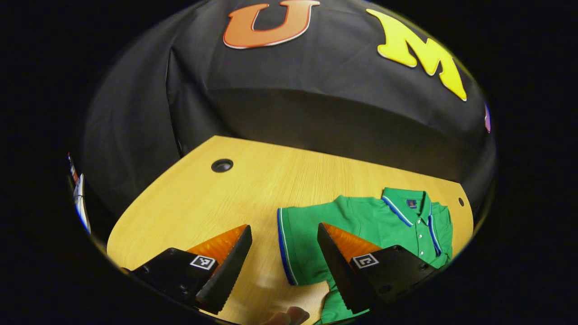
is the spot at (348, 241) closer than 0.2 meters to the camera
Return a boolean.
true
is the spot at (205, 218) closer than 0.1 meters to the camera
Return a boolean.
false
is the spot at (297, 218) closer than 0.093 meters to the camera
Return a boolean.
false
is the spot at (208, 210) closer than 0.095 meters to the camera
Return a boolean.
false
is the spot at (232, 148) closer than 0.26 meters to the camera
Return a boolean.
false
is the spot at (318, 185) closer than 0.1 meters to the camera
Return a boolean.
false
